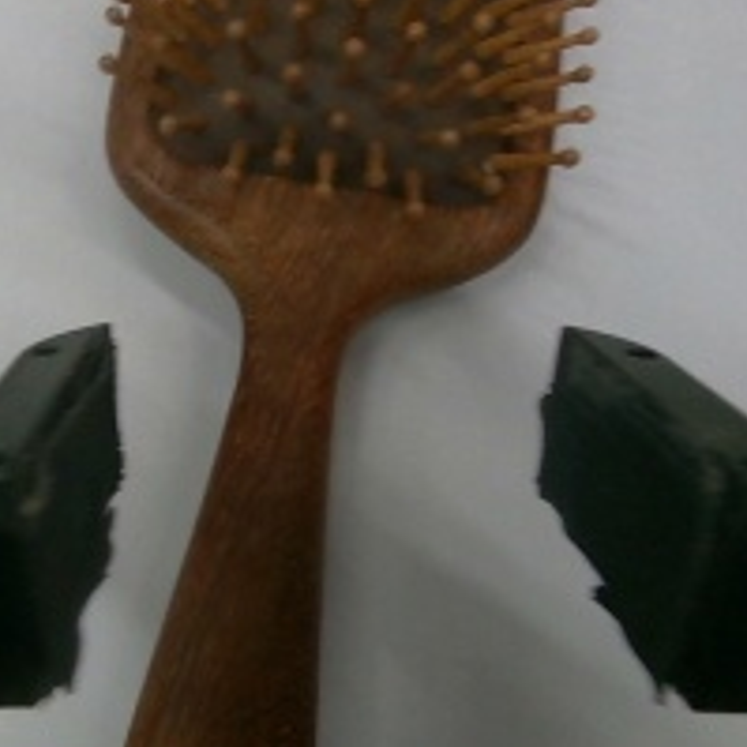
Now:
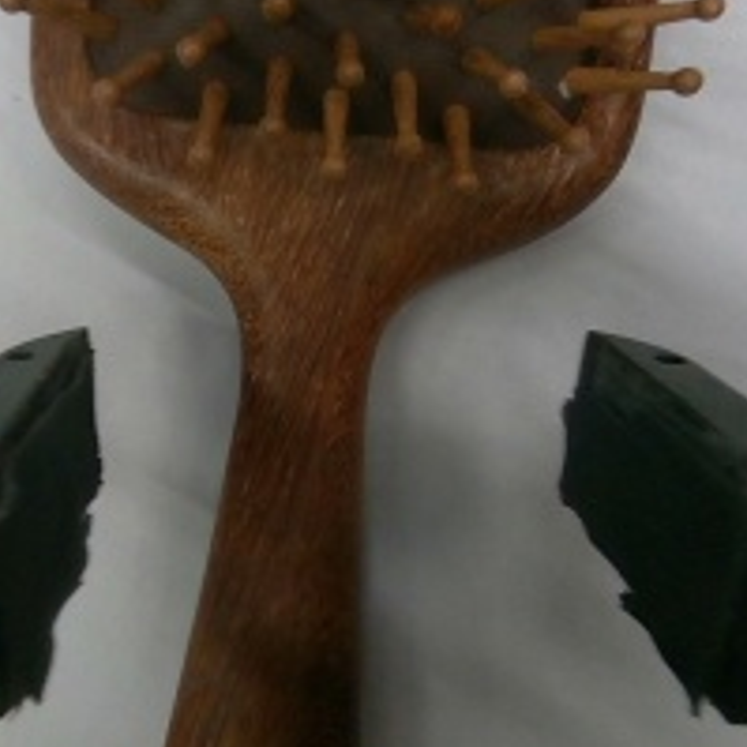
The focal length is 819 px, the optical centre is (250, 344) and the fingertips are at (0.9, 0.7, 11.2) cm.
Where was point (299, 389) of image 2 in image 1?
[285, 365]
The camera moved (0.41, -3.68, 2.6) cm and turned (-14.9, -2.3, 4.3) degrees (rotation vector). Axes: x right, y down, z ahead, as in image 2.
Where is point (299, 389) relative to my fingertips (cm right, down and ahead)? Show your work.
Same point in image 1: (285, 365)
Lens distortion: small
Corrected for the turn = (285, 365) rotated by (14.9, 2.3, -4.3) degrees = (313, 144)
Parallax in y = 144 − 389 = -245 px
Pixels from centre = 144 − 344 = -200 px
Depth = (focal length × move down − pixels from centre × move ahead) / parallax = (819 × (-3.68) − (-200) × 2.6) / (-245) = (-3013.92 − (-520)) / (-245) = -2493.92 / (-245) = 10.2 cm
Right of the camera = (x − centre x) × depth / focal length = (299 − 250) × 10.2 / 819 = 0.6 cm
Down from the camera = (y − centre y) × depth / focal length = (389 − 344) × 10.2 / 819 = 0.6 cm
From the fingertips = (right, down, depth) − fingertips = (0.6, 0.6, 10.2) − (0.9, 0.7, 11.2) = (-0.3, -0.1, -1.0) cm
Between the fingers? yes
